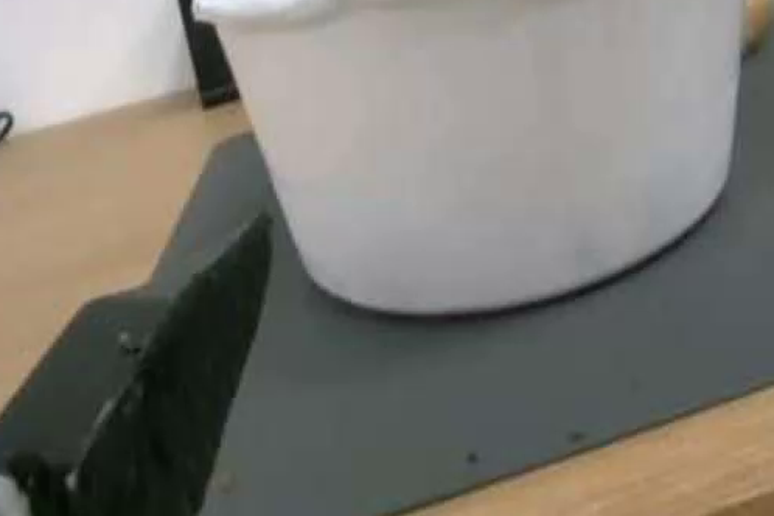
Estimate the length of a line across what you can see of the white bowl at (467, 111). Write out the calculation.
True span ≈ 17.3 cm
Endpoints: (267, 162), (738, 44)
Apparent span = √((738 − 267)² + (162 − 44)²) = 486 px
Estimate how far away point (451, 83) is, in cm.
22.3
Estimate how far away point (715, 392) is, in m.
0.21
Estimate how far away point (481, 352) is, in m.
0.25
